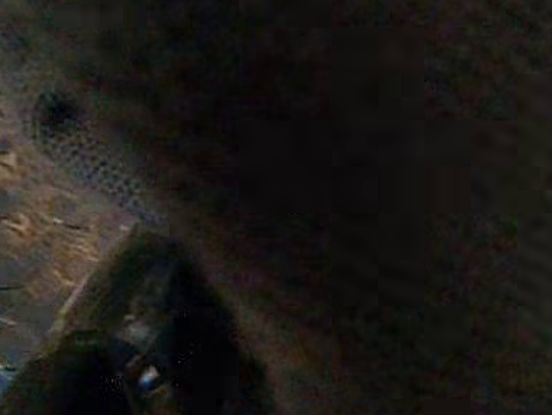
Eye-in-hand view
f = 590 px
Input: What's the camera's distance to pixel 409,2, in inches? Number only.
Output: 1.9
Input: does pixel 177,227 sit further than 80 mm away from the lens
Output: no
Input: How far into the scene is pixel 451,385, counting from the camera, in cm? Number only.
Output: 5.2
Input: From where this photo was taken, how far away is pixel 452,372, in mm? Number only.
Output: 52
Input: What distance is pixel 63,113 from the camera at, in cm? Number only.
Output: 5.8
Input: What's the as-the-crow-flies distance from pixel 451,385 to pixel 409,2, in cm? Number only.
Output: 3.4
